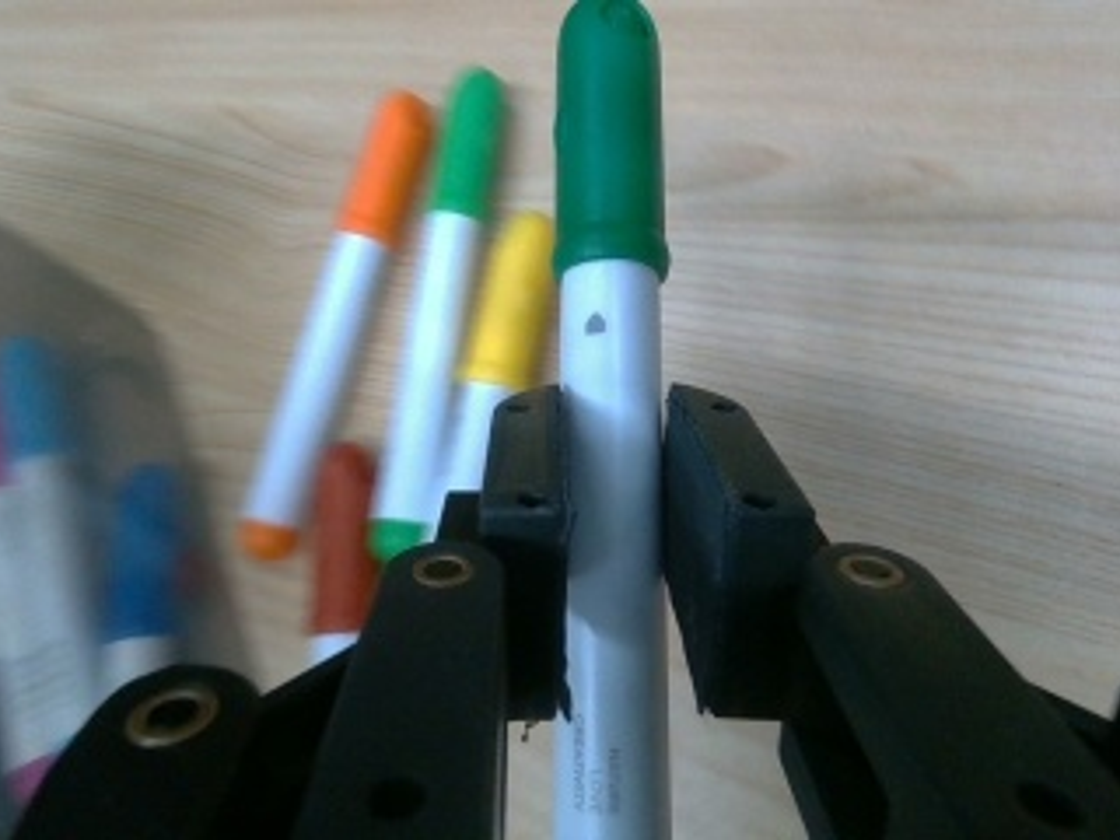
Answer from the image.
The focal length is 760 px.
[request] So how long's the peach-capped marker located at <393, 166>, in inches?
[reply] Approximately 5.3 inches.
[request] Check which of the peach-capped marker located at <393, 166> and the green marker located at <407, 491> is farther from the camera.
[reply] The peach-capped marker.
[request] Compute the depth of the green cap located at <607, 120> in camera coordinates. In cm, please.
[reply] Approximately 10.0 centimeters.
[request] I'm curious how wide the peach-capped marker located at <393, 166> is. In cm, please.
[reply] Approximately 1.5 centimeters.
